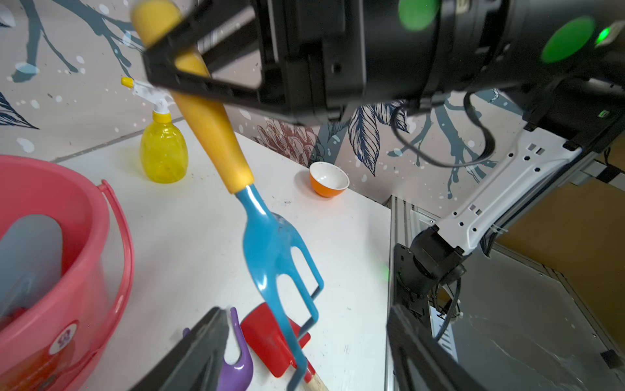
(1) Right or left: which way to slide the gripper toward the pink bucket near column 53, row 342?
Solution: For the pink bucket near column 53, row 342, it's left.
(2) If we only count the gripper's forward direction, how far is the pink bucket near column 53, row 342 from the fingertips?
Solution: Estimated 3.9 cm.
